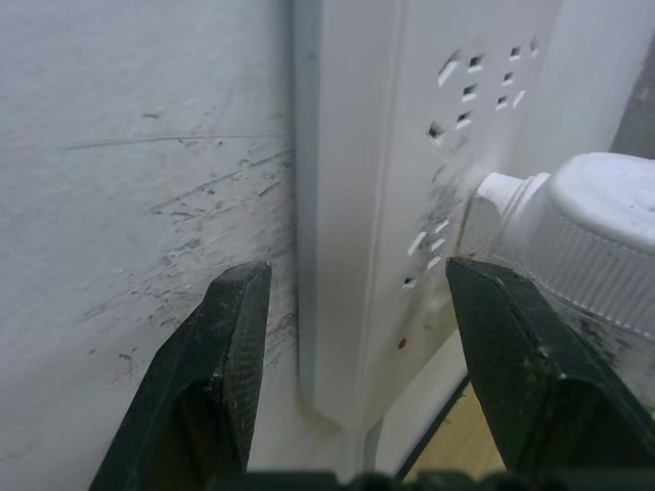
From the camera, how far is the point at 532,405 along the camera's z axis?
63mm

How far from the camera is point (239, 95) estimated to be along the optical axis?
85 mm

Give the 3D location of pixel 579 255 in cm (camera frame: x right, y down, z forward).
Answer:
(5.3, 0.2, 8.3)

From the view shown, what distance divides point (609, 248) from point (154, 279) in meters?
0.095

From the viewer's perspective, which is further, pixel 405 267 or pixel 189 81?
pixel 405 267

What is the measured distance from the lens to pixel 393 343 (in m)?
0.119

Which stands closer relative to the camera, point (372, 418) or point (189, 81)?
point (189, 81)

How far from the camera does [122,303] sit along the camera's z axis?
86mm

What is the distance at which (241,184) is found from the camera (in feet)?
0.316

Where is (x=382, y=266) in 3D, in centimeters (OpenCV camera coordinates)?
(1.5, 0.6, 10.3)

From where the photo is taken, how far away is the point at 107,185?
0.238 ft

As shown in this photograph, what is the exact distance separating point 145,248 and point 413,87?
0.063 meters

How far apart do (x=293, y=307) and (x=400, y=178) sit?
0.046 metres

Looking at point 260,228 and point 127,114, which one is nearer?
point 127,114

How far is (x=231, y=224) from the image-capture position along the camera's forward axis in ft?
0.322

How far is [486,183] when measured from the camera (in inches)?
4.96

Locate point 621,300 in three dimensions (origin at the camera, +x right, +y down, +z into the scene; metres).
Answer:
(0.060, 0.011, 0.079)

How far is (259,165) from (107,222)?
3.6cm

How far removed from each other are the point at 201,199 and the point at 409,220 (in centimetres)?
5.1

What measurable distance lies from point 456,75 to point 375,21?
0.029 metres

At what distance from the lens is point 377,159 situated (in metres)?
0.080
